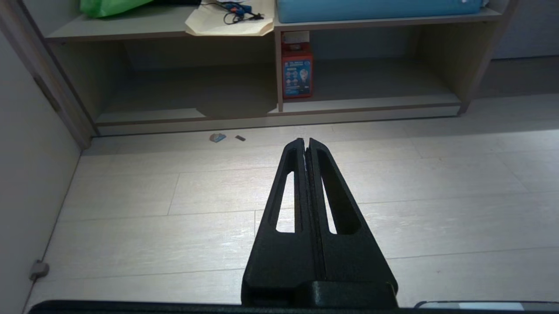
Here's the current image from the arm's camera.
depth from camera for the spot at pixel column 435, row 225 86.4 centimeters.
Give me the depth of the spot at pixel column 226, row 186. 99.6 centimeters.
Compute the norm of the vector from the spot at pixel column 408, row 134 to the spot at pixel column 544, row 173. 47.4 centimeters.
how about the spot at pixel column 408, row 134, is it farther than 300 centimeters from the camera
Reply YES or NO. NO.
